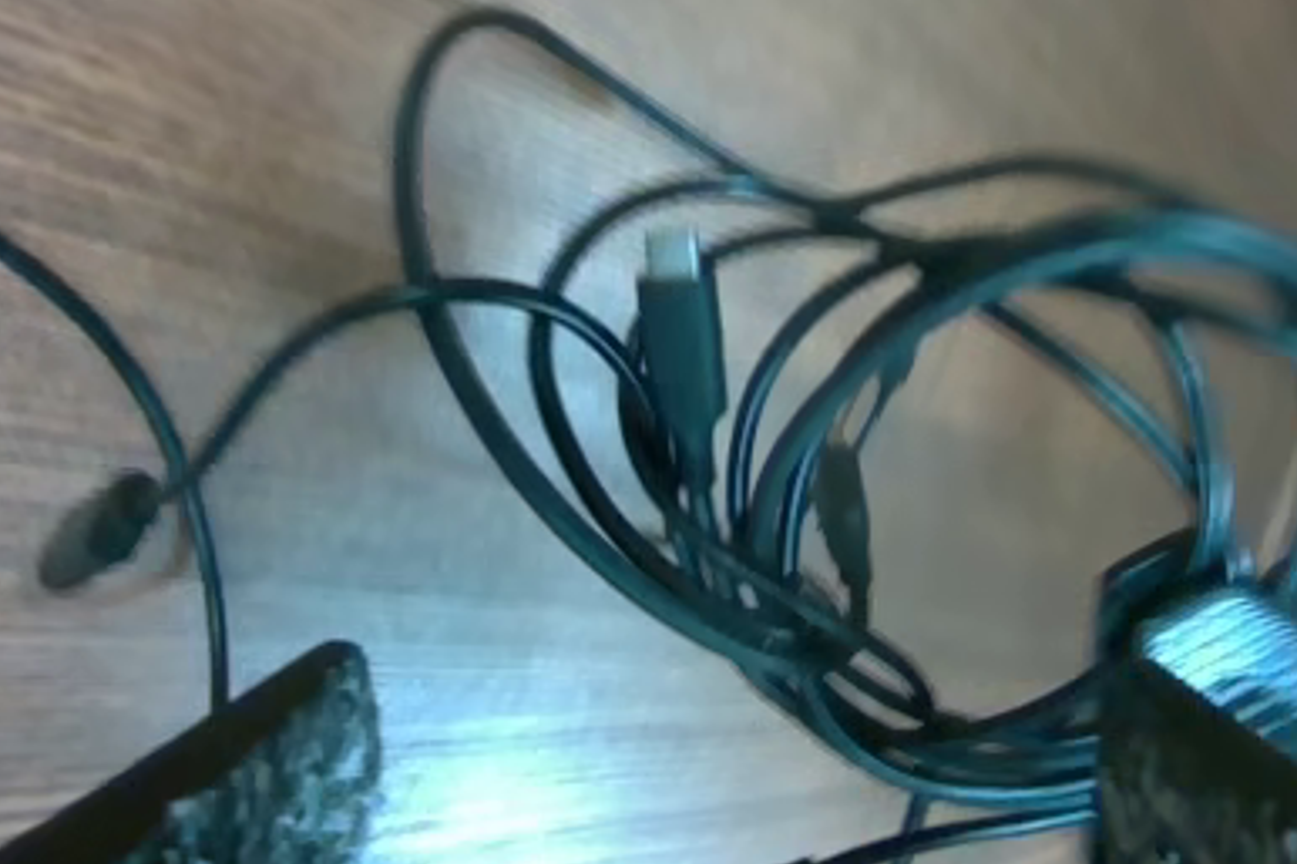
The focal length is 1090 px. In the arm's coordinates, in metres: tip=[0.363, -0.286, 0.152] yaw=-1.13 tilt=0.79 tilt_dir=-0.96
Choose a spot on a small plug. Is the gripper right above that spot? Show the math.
Small plug: at (92, 546)
Where the gripper would land: (136, 290)
Gap right in the picture ≈ -0.015 m
Gap up in the picture ≈ -0.049 m
Picture right, in the arm's axes = (cos(yaw), sin(yaw)) = (cos(-1.13), sin(-1.13)) = (0.427, -0.904)
Picture up, in the arm's axes = (-sin(yaw), cos(yaw)) = (0.904, 0.427)
Move = gap right × picture right + gap up × picture up = -0.015 × (0.427, -0.904) + (-0.049) × (0.904, 0.427) = (-0.051, -0.007) m
New position = tip + move = (0.363, -0.286) + (-0.051, -0.007) = (0.312, -0.293) m
Distance to move = √((-0.051)² + (-0.007)²) = 0.051 m
Lined up (within 0.02 m)? 0.051 ≥ 0.02, so no
